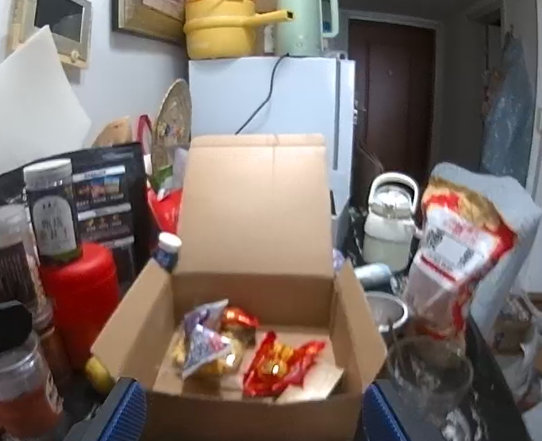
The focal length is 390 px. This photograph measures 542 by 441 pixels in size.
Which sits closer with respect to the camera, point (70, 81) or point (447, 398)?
point (447, 398)

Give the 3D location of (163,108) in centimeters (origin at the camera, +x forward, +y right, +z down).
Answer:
(73.7, -21.3, -23.2)

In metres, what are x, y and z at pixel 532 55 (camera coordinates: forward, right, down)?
(1.630, 1.430, -0.971)

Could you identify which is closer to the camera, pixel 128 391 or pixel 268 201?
pixel 128 391

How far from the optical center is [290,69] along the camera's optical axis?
1102 mm

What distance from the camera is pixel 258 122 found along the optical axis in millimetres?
1163

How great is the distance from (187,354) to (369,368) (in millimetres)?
206

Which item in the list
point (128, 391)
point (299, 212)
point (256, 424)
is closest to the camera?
point (128, 391)

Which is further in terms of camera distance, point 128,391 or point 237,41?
point 237,41

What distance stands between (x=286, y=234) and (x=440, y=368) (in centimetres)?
29.3

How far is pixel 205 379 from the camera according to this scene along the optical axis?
43.8 centimetres

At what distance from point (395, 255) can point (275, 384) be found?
1.361 feet

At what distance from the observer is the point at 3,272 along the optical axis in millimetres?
330

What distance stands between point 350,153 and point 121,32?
751mm

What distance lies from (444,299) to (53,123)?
68.2 cm

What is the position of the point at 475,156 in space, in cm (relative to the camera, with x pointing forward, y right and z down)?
(290.8, 171.8, -58.8)

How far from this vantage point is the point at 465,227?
17.88 inches

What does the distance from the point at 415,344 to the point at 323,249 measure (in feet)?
0.733

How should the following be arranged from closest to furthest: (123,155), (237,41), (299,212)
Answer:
(123,155) → (299,212) → (237,41)

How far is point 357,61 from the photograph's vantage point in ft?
12.053

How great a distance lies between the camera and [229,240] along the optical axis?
21.87 inches

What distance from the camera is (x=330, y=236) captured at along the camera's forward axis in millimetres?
560

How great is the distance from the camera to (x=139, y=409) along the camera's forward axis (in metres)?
0.105
